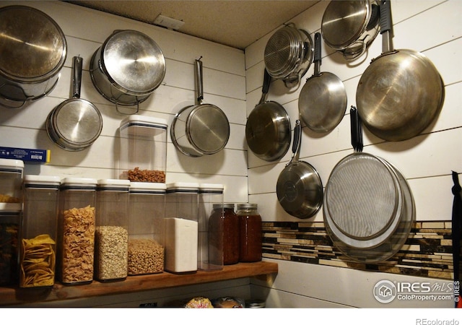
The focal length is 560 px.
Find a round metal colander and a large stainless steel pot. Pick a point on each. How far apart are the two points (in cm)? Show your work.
Round metal colander: pixel (289, 54), depth ≈ 190.9 cm
Large stainless steel pot: pixel (200, 125), depth ≈ 199.6 cm
Offset across the image ≈ 38.6 cm
Depth offset = 199.6 - 190.9 = 8.7 cm
Distance = √(offset across the image² + depth offset²) = √(38.6² + 8.7²) = 39.6 cm
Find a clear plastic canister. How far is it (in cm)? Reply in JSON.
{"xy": [38, 231], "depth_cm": 155.1}
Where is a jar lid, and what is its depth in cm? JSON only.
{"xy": [143, 121], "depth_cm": 181.3}
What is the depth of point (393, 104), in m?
1.570
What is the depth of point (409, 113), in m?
1.535
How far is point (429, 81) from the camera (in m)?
1.517
